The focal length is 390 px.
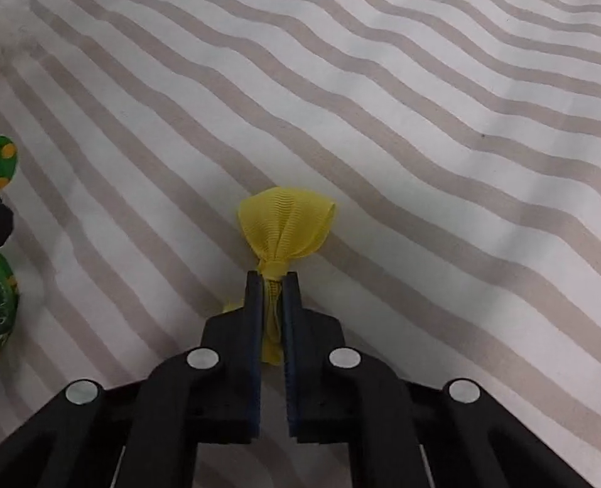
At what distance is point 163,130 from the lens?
16.3 centimetres

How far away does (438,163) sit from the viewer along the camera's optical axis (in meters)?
0.144

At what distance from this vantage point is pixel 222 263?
141mm

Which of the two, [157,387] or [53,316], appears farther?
[53,316]

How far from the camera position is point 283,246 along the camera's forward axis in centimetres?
11.8

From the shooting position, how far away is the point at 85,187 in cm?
15.9

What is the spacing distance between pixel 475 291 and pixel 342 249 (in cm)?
4.9

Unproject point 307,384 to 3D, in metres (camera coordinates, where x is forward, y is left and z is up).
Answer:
(0.076, -0.002, -0.029)

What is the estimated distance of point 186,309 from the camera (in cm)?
13.7

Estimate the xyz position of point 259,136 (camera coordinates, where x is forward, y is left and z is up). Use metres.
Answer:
(0.157, 0.017, 0.045)

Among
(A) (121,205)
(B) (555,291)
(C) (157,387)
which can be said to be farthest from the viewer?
(A) (121,205)

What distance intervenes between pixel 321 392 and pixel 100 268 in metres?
0.115

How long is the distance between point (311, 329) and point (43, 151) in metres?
0.170

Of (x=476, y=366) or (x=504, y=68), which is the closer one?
(x=476, y=366)

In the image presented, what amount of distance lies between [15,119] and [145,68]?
3.59 inches

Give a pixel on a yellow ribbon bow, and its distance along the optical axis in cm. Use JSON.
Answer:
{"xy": [286, 222], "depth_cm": 11.9}

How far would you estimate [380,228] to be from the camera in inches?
5.42

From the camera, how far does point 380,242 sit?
5.35 inches
